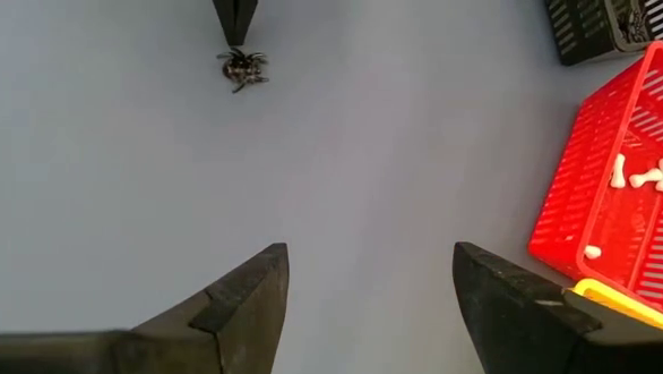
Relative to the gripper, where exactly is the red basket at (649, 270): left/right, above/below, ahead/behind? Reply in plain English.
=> It needs 21.0 cm to the right, 7.8 cm down and 12.8 cm forward.
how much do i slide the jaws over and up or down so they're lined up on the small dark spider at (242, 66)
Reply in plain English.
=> Just 6.9 cm to the left and 5.5 cm up.
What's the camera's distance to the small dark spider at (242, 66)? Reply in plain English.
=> Somewhere near 22.6 cm.
